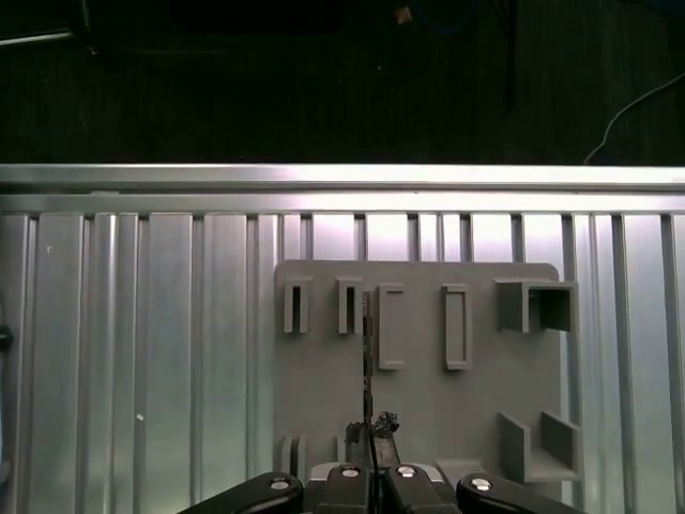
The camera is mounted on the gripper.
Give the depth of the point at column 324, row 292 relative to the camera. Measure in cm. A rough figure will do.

30 cm.

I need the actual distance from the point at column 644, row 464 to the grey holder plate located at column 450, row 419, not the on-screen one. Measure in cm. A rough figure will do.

16 cm.

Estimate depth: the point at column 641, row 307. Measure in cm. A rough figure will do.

32 cm.

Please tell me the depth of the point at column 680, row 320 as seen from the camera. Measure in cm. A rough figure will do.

32 cm.

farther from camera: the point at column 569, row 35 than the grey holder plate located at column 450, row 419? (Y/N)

Y.

